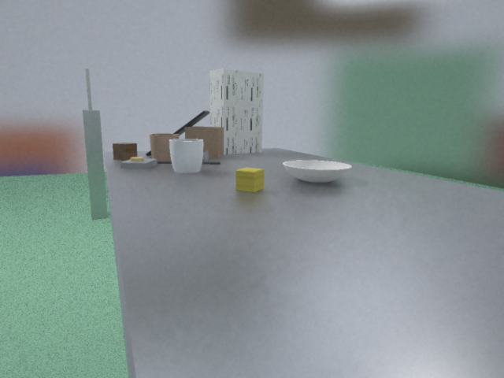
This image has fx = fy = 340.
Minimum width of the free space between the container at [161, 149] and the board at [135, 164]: 2.2in
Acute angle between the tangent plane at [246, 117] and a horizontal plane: 90°
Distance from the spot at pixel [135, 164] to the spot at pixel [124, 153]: 5.1in
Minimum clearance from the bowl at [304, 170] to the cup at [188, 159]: 6.1in
